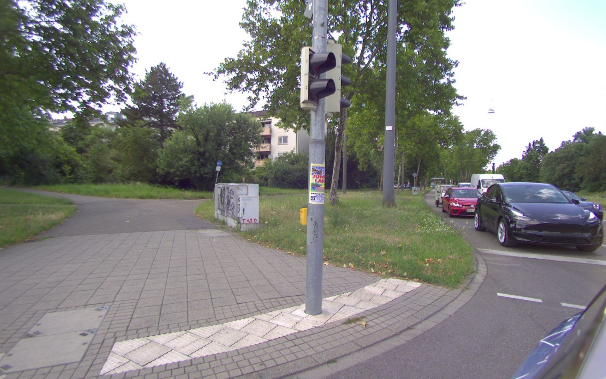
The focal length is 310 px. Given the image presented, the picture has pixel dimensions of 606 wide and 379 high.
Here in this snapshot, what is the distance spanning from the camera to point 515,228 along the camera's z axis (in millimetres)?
7448

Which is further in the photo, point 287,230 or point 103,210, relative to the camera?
point 103,210

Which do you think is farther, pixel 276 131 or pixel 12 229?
pixel 276 131

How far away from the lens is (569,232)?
273 inches

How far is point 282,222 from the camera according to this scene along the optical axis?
10716 mm

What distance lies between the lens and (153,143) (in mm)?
35132

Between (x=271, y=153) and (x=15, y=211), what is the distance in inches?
1702

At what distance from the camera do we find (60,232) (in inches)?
366

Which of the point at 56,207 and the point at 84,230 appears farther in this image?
the point at 56,207

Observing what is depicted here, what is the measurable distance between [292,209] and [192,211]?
5.15 metres

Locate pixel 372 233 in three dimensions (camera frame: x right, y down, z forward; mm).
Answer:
(1912, 1183, 8143)

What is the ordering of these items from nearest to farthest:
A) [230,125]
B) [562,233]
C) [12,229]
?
[562,233] → [12,229] → [230,125]

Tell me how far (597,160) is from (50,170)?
7256cm

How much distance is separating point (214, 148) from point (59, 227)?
19.1m

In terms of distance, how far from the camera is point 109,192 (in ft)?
76.1

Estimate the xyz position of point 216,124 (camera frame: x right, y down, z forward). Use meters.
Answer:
(-8.00, -5.73, 30.42)

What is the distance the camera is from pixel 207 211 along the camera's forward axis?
1419 cm

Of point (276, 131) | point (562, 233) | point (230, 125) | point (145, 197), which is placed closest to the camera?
point (562, 233)

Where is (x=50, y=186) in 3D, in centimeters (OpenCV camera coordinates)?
(-2495, 2, 3148)

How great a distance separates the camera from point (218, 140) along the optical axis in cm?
2902

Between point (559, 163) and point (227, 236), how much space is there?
2658 inches

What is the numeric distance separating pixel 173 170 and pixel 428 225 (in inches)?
979

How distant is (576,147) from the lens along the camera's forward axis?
53.1m
